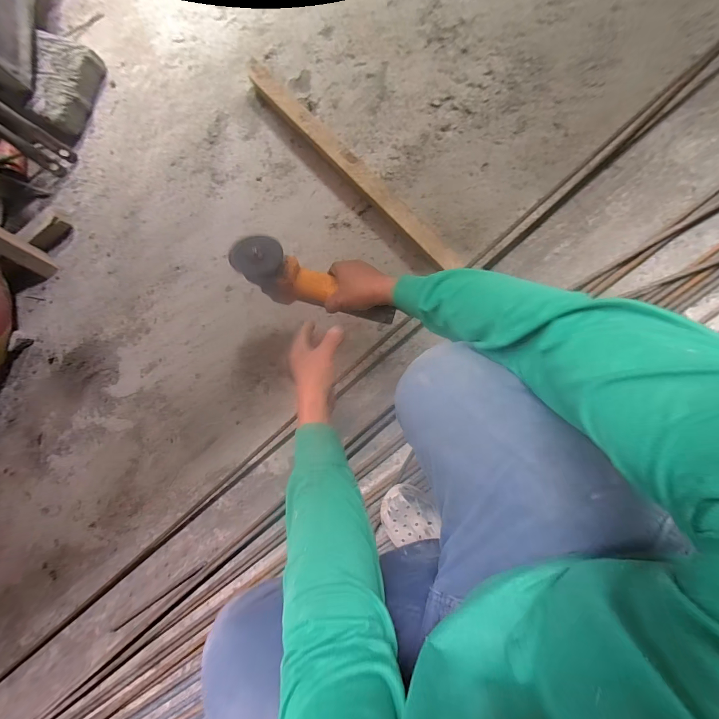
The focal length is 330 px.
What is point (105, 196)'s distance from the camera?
779 mm

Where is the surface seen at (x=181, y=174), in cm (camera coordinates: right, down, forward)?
(-41.3, -42.9, 75.9)

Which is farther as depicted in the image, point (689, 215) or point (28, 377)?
point (28, 377)

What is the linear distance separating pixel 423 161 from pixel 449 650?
2.551 feet

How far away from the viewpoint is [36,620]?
0.781 meters

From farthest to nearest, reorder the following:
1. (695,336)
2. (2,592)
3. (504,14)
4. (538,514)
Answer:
(2,592), (504,14), (538,514), (695,336)

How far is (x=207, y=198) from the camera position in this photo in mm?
751

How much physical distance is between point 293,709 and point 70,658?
943 millimetres

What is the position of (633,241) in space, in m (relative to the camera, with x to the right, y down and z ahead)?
(0.521, -0.223, 0.619)

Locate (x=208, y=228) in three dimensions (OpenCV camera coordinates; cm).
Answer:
(-34.9, -30.1, 75.1)

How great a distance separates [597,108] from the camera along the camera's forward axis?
63.4cm

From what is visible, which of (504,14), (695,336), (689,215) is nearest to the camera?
(695,336)

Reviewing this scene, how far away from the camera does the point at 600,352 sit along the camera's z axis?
245 mm

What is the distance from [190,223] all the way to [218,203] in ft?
0.262

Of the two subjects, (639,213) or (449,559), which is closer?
(449,559)

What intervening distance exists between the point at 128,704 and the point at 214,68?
1.453m

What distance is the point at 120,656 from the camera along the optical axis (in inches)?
29.74

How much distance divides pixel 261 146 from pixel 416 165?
351mm

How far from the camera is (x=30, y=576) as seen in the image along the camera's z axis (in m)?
0.791

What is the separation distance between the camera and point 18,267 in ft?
2.539

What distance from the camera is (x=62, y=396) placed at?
2.587 feet

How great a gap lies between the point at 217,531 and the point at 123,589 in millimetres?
277
